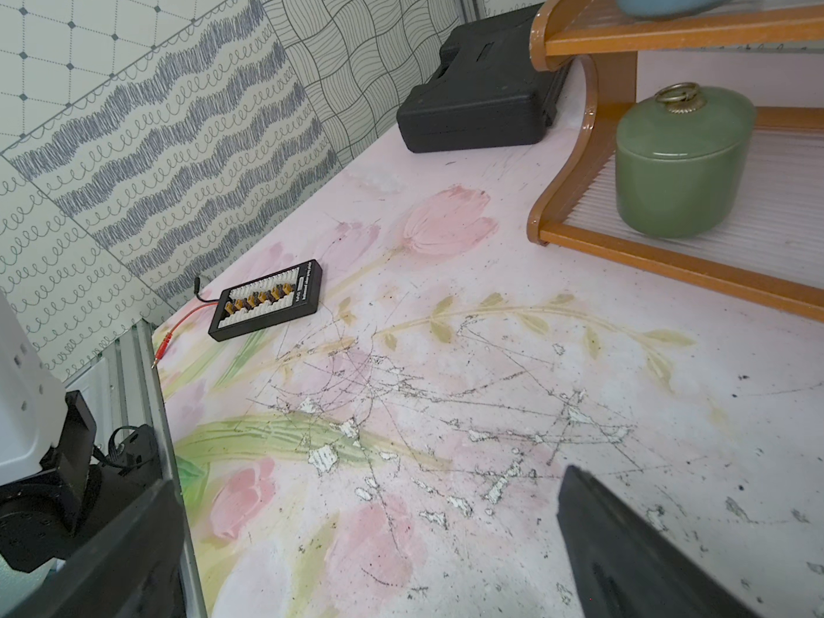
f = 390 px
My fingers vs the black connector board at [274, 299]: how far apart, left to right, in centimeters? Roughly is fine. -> 11 cm to the left.
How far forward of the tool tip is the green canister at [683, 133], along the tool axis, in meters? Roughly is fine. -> About 0.20 m along the axis.
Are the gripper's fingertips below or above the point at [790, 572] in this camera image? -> The gripper's fingertips appear above the point at [790, 572] in the camera image.
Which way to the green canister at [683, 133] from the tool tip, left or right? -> Looks like right.
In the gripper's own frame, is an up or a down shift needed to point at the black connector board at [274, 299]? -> Move the gripper down.
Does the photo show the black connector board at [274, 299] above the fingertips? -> Yes.
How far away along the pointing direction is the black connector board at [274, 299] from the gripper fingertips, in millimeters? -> Roughly 341 mm.
